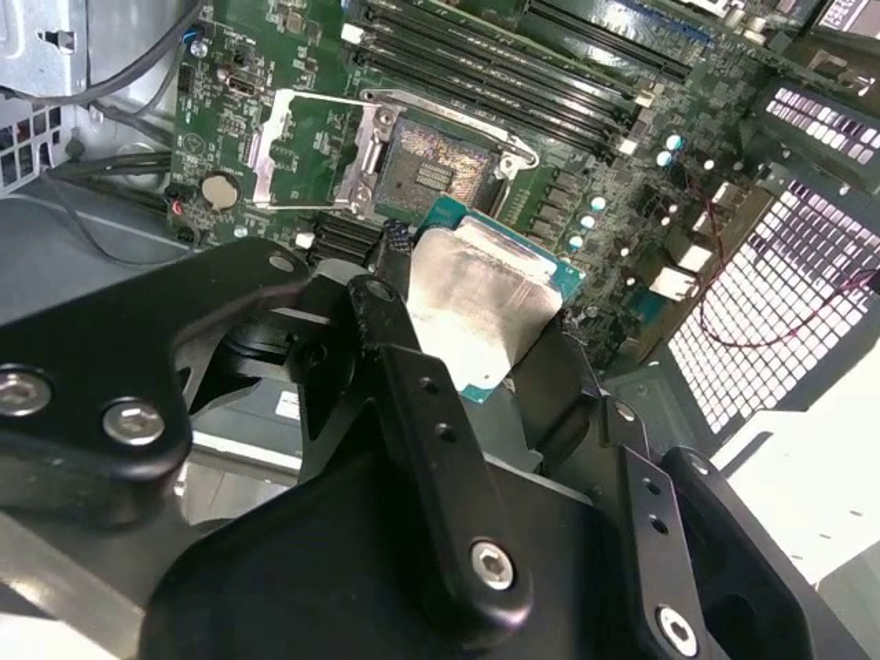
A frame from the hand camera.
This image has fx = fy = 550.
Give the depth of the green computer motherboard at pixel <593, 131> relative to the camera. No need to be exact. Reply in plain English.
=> Looks like 29 cm.
